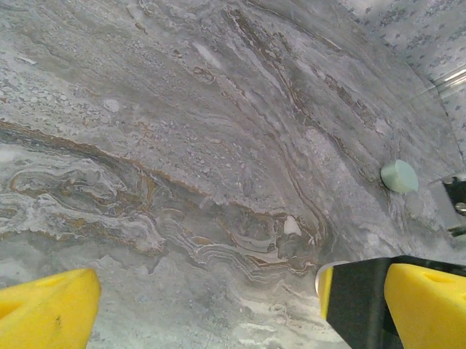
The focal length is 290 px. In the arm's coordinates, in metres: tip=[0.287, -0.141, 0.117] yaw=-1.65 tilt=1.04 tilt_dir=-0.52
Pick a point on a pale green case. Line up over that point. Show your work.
Pale green case: at (399, 176)
Spot straight below the gripper: (138, 294)
Offset right in the picture: about 0.311 m
Offset up in the picture: about 0.151 m
Picture right, in the arm's axes = (cos(yaw), sin(yaw)) = (cos(-1.65), sin(-1.65)) = (-0.079, -0.997)
Picture up, in the arm's axes = (-sin(yaw), cos(yaw)) = (0.997, -0.079)
Move = offset right * picture right + offset up * picture up = 0.311 * (-0.079, -0.997) + 0.151 * (0.997, -0.079) = (0.126, -0.322) m
Goal = tip + move = (0.287, -0.141) + (0.126, -0.322) = (0.413, -0.463) m
Length of the move = sqrt(0.126^2 + (-0.322)^2) = 0.346 m
Lined up before moving (within 0.02 m)? 0.346 >= 0.02, so no
